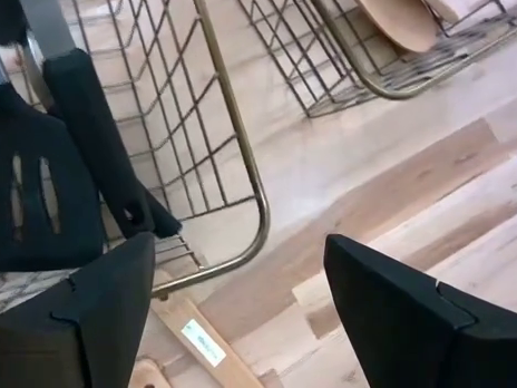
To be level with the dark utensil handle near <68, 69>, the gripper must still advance 0.103 metres.
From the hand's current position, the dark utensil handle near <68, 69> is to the left.
